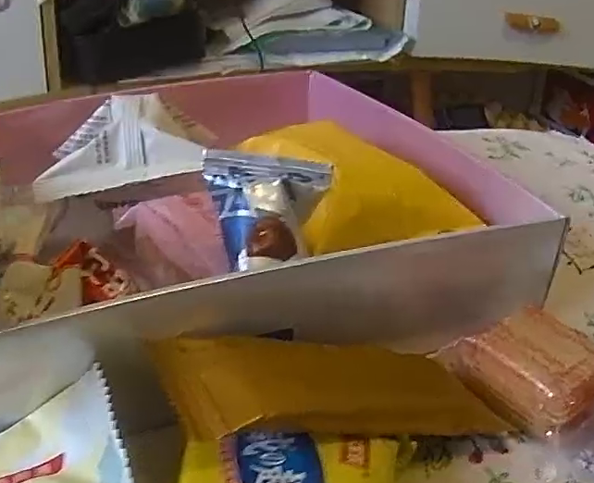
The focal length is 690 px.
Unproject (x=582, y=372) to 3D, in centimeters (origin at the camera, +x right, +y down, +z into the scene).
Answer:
(8.7, 3.6, 19.5)

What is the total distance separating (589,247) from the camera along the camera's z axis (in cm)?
31.9

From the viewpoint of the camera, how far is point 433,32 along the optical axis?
1089 mm

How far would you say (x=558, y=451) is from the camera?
0.193 m

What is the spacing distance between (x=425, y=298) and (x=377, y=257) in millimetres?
27

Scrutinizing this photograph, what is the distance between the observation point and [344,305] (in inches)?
7.94

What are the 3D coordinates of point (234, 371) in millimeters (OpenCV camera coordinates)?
(-15, 30, 161)

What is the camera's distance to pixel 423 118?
1.243 meters

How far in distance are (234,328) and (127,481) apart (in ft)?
0.208

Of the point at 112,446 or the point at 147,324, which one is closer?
the point at 112,446

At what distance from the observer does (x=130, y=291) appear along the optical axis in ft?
0.672

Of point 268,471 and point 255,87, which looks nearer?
point 268,471

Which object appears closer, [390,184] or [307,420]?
[307,420]

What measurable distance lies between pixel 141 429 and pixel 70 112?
0.655ft

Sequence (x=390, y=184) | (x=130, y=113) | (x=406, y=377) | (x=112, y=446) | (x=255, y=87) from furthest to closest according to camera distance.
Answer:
(x=255, y=87)
(x=130, y=113)
(x=390, y=184)
(x=406, y=377)
(x=112, y=446)

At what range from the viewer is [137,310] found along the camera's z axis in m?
0.171

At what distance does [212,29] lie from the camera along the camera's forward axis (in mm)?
1022

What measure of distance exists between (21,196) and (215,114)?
0.413 ft

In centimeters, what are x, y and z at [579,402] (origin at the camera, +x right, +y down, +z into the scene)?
(8.4, 4.4, 18.9)

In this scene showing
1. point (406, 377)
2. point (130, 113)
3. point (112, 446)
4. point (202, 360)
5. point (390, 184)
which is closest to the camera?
point (112, 446)

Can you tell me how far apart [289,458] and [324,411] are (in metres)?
0.014

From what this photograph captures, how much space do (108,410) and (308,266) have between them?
0.223 feet

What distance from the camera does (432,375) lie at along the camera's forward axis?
194 mm
